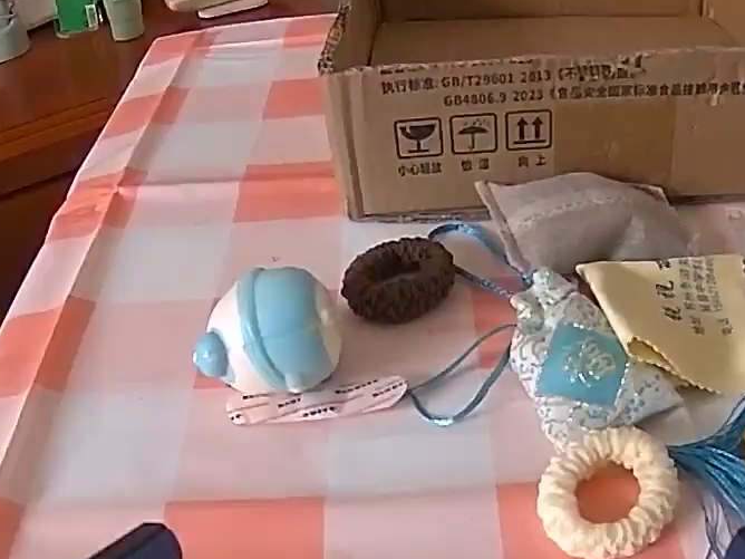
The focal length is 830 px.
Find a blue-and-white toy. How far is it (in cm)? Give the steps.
Pixel: (273, 331)
Opposite edges: (201, 333), (341, 333)
Span in the image = 341 - 201 = 140 px
Actual span ≈ 5.0 cm
Distance = focal length * actual span / span in the image = 830 * 5.0 / 140 = 29.6 cm
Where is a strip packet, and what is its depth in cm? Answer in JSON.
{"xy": [318, 402], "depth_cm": 30.3}
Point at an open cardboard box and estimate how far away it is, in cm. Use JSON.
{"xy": [599, 123], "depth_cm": 35.8}
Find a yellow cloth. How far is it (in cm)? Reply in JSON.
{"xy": [694, 324], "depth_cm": 32.1}
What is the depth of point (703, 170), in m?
0.377
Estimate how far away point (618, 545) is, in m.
0.239
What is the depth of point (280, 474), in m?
0.278
